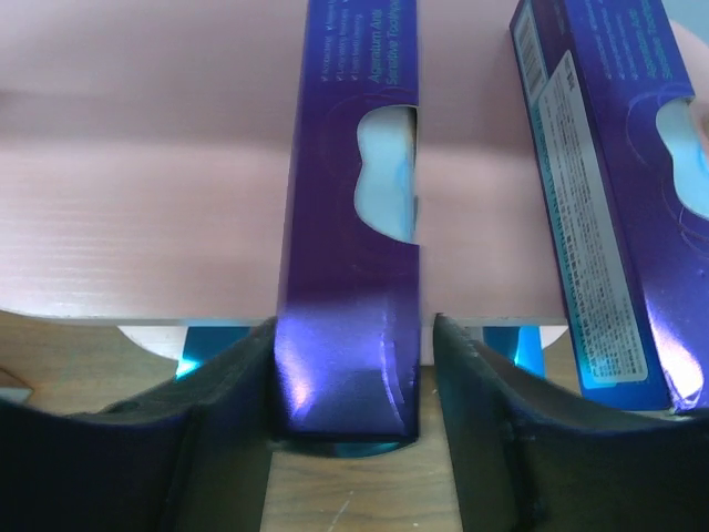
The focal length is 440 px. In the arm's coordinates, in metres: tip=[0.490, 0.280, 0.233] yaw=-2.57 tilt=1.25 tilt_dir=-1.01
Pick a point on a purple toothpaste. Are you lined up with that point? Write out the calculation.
Purple toothpaste: pixel (349, 222)
Where the gripper would land if lowered straight down: (359, 325)
Offset right in the image ≈ -0.004 m
Offset up in the image ≈ 0.024 m
Image right, in the arm's axes = (cos(yaw), sin(yaw)) = (cos(-2.57), sin(-2.57)) = (-0.841, -0.541)
Image up, in the arm's axes = (-sin(yaw), cos(yaw)) = (0.541, -0.841)
Move = offset right * image right + offset up * image up = -0.004 * (-0.841, -0.541) + 0.024 * (0.541, -0.841) = (0.016, -0.018) m
Target = tip + move = (0.490, 0.280) + (0.016, -0.018) = (0.506, 0.262) m
Distance to move = sqrt(0.016^2 + (-0.018)^2) = 0.024 m
Lined up (within 0.02 m)? 0.024 >= 0.02, so no
